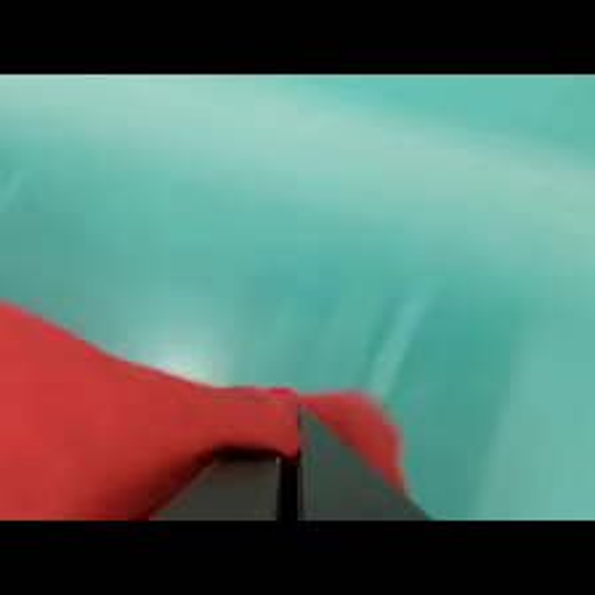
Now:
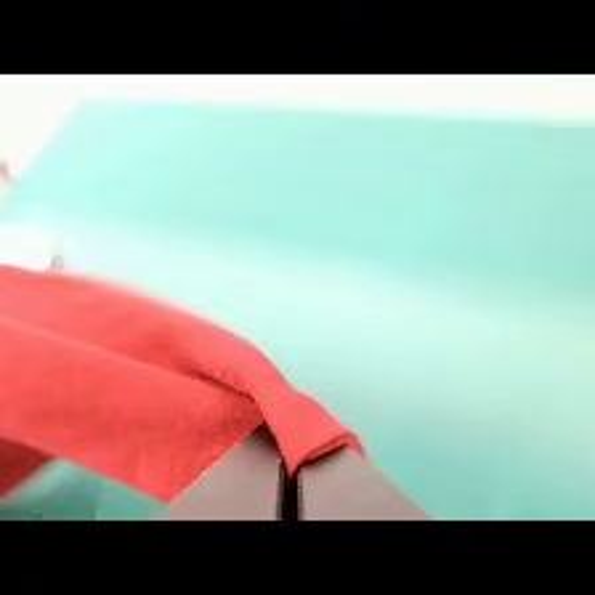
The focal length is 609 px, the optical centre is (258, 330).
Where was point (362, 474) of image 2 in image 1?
on the gripper
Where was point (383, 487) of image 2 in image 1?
on the gripper
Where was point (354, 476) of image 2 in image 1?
on the gripper
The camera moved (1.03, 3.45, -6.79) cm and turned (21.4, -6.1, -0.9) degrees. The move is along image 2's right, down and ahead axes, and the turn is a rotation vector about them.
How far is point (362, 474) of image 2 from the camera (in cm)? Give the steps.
Match in image 1: it moves with the camera, so can't triangulate
Estimated depth ≈ 12.4 cm
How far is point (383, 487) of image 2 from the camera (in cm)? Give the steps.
Match in image 1: it moves with the camera, so can't triangulate
Estimated depth ≈ 11.6 cm
